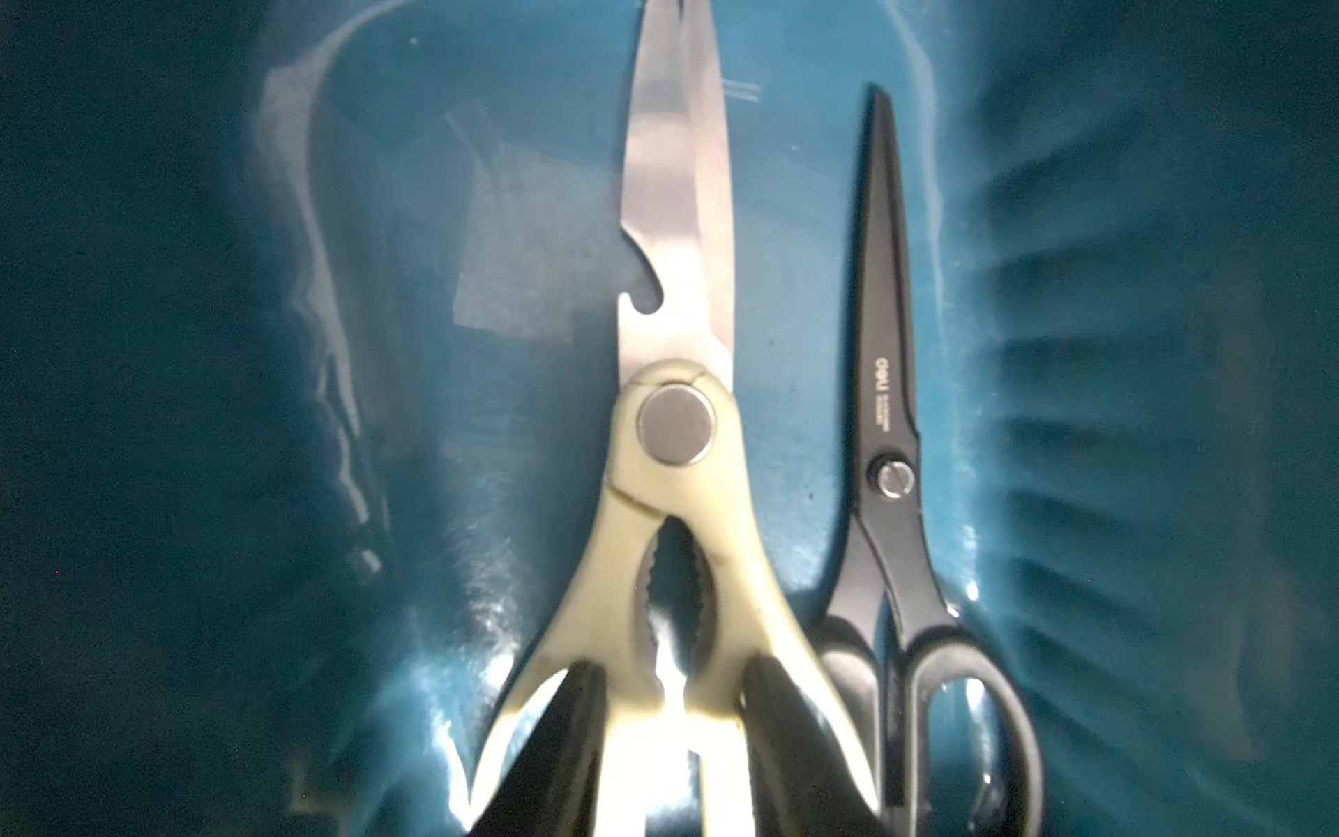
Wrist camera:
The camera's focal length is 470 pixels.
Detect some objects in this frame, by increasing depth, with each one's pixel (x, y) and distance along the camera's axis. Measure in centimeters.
- cream-handled kitchen scissors: [676, 448], 8.4 cm
- blue plastic bin: [307, 379], 9.0 cm
- black scissors: [888, 639], 10.8 cm

